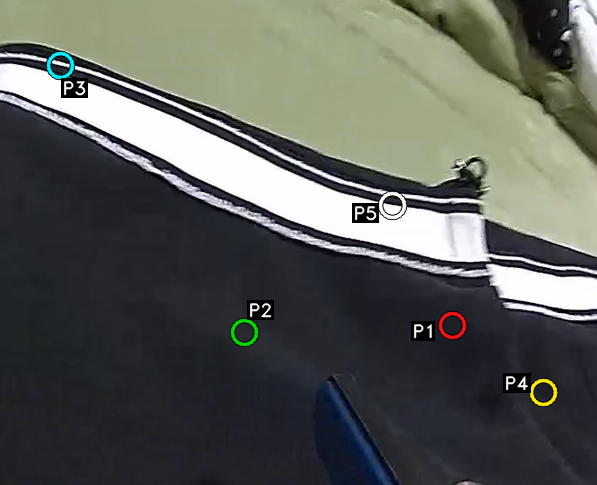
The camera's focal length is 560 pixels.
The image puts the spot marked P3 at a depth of 219 millimeters.
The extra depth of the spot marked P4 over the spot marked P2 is 79 millimeters.
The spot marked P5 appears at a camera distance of 284 millimeters.
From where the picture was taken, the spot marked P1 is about 259 millimeters away.
